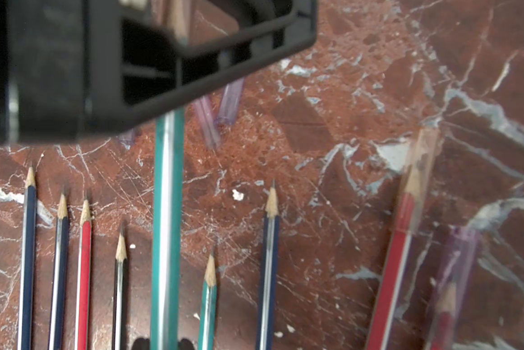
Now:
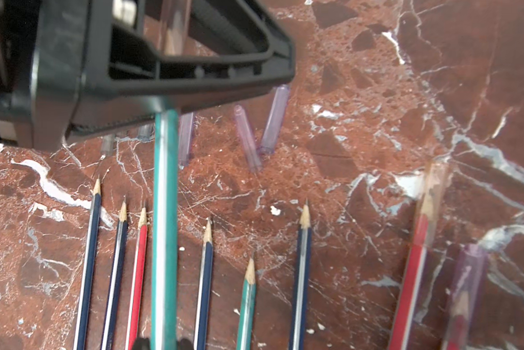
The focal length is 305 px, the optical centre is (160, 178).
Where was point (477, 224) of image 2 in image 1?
[469, 200]
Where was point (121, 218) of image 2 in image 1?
[60, 214]
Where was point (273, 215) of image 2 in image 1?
[236, 201]
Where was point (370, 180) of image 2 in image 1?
[347, 152]
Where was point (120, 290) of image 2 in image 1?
[65, 298]
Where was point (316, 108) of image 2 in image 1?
[284, 63]
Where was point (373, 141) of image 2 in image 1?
[351, 102]
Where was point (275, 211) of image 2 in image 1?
[238, 196]
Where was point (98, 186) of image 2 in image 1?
[31, 175]
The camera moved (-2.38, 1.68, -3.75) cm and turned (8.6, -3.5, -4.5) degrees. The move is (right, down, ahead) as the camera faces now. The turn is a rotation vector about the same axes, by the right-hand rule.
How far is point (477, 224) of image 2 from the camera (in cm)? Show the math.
Same point in image 1: (469, 200)
Lens distortion: small
With the camera's turn undone = (469, 200) rotated by (-8.6, 3.5, 4.5) degrees = (515, 278)
Parallax in y = 278 − 224 = 54 px
Pixels from centre = 278 − 178 = 100 px
Depth = (focal length × move down − pixels from centre × move ahead) ÷ parallax = (305 × 1.68 − 100 × (-3.75)) ÷ 54 = (512.4 − (-375)) ÷ 54 = 887.4 ÷ 54 = 16.4 cm
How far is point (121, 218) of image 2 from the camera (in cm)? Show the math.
Same point in image 1: (60, 214)
Lens distortion: small
With the camera's turn undone = (60, 214) rotated by (-8.6, 3.5, 4.5) degrees = (74, 253)
Parallax in x = 74 − 121 = -47 px
Pixels from centre = 74 − 160 = -86 px
Depth = (focal length × move right − pixels from centre × move ahead) ÷ parallax = (305 × (-2.38) − (-86) × (-3.75)) ÷ (-47) = (-725.9 − 322.5) ÷ (-47) = -1048.4 ÷ (-47) = 22.3 cm
